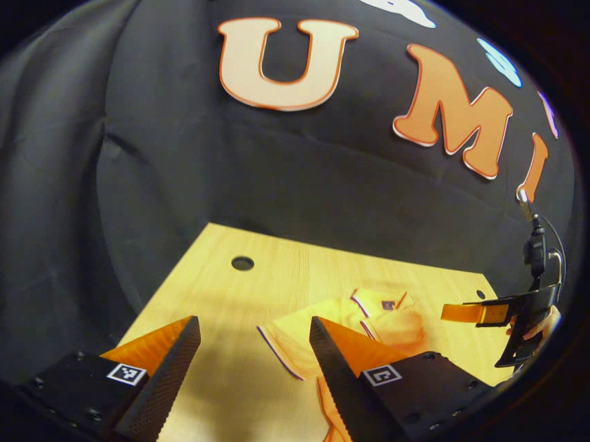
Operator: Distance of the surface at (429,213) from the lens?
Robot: about 55.4 cm
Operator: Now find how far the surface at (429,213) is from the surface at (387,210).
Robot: about 13.8 cm
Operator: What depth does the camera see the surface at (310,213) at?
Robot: about 59.7 cm
